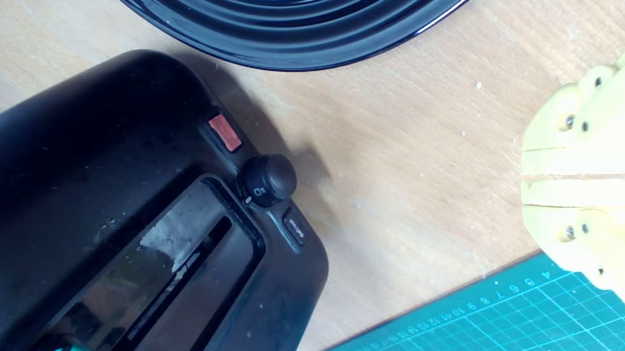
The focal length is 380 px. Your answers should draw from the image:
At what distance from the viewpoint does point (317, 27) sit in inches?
9.56

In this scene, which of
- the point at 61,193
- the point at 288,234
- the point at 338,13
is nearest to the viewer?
the point at 61,193

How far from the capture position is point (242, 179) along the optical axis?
266 millimetres

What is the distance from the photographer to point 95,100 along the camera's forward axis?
213 millimetres

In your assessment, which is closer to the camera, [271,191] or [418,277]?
[271,191]

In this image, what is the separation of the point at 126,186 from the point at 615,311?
34.8 centimetres

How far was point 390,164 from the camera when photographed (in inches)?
11.71

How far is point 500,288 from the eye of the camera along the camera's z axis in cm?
31.9

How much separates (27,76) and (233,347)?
0.369 metres

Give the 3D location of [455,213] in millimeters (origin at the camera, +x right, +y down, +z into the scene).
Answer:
(110, 30, 300)

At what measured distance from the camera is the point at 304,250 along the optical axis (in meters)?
0.300

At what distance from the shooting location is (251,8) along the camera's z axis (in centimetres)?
25.4

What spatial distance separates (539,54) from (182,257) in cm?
23.2

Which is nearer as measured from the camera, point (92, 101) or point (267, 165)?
point (92, 101)

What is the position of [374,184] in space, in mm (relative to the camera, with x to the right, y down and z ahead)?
(50, 7, 313)

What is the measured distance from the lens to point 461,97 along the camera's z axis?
0.250m

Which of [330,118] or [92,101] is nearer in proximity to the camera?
[92,101]

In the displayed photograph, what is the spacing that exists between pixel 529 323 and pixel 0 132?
15.24 inches

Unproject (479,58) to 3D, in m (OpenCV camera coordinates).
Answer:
(0.099, -0.070, 0.234)

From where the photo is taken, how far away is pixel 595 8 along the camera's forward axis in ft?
0.656

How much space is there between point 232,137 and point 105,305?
133 millimetres

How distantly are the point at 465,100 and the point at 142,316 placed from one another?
0.737 feet

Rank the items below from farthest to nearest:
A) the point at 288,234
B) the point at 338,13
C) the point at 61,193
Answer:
the point at 288,234, the point at 338,13, the point at 61,193
